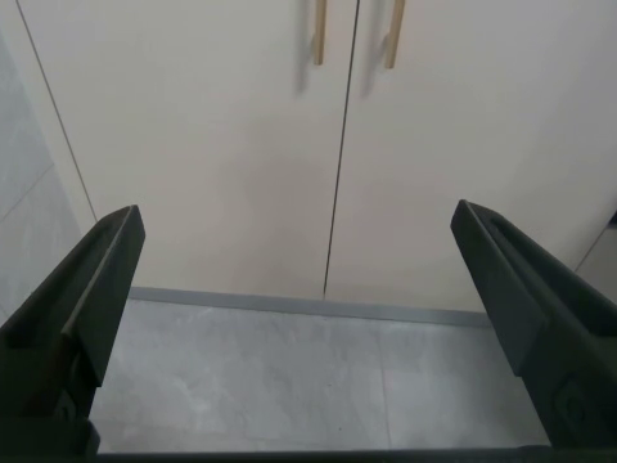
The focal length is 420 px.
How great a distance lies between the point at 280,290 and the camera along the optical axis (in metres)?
0.787

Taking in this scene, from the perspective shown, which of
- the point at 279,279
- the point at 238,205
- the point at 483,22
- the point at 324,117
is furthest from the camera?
the point at 279,279

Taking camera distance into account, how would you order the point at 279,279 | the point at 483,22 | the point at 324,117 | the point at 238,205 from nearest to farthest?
the point at 483,22 → the point at 324,117 → the point at 238,205 → the point at 279,279

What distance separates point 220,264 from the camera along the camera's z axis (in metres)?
0.739

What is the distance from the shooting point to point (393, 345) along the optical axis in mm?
862

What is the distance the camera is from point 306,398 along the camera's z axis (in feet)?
2.506

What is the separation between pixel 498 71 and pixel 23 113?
23.80 inches

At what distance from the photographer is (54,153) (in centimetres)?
57.9

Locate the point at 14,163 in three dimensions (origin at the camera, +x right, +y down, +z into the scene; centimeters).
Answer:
(-39.0, -9.0, 52.0)

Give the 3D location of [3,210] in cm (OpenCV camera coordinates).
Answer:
(-39.9, -2.8, 50.9)

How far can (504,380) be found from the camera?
2.710 feet

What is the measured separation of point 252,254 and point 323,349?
261 millimetres

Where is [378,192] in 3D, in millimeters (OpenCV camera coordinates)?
(103, -58, 636)

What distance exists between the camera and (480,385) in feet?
2.667

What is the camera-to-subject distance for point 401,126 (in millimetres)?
566

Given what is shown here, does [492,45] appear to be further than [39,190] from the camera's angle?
No

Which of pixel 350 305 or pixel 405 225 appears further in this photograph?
pixel 350 305

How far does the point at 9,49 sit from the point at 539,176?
72.0 cm

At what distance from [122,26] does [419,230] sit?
50.9 cm

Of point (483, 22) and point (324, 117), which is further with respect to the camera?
point (324, 117)

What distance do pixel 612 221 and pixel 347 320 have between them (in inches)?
19.07

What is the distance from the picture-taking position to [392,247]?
0.712 meters

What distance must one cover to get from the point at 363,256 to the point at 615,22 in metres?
0.434
